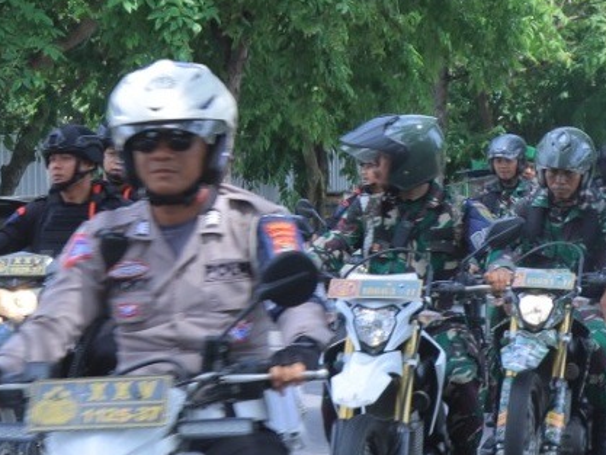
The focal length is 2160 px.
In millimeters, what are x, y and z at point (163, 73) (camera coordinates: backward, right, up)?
(-5010, -323, 356)

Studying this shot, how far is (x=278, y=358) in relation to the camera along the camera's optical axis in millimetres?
4861

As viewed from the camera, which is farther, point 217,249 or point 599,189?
point 599,189

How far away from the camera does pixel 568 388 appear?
968 cm

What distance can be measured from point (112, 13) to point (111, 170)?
1556cm

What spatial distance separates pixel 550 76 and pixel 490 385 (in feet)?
105

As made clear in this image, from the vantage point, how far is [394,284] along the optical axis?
25.7ft

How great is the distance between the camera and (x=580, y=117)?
4021cm

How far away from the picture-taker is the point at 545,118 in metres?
41.5

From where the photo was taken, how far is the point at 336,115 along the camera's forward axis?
30732 millimetres

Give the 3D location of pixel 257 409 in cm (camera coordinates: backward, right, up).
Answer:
(-501, -10, -42)

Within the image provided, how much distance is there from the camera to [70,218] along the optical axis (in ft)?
36.8

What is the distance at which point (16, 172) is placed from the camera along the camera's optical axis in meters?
30.1

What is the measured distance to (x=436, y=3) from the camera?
31.9 meters

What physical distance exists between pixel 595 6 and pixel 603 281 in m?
30.5

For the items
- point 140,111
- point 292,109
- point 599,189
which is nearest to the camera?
point 140,111

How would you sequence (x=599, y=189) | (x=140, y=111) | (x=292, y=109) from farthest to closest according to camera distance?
(x=292, y=109)
(x=599, y=189)
(x=140, y=111)

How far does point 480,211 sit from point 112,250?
4.20 meters

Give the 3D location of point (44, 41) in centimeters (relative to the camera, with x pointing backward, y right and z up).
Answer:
(-2611, -312, 224)

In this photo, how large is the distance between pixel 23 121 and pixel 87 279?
25806mm

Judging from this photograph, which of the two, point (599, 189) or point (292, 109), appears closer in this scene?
point (599, 189)

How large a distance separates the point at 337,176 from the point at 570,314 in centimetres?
3047
